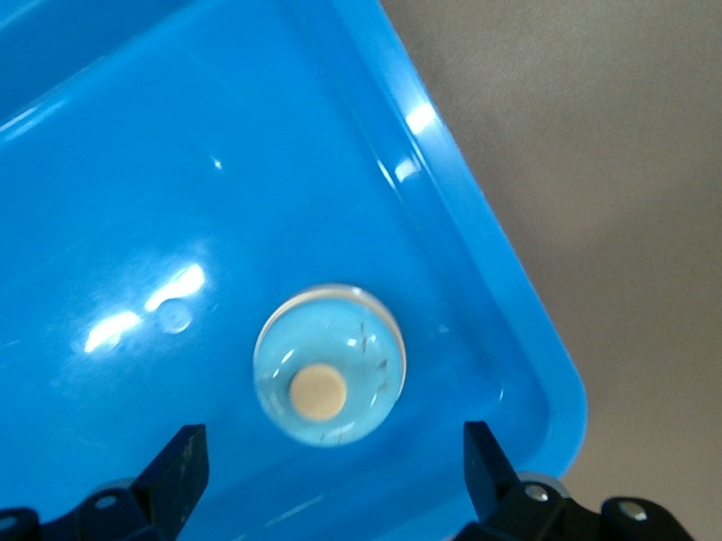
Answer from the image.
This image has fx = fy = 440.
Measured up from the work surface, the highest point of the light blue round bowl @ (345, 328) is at 39 mm.
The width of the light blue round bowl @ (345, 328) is 64 mm.
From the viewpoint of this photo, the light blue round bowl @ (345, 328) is 164 mm away.
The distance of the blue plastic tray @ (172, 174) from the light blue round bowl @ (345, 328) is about 104 mm.
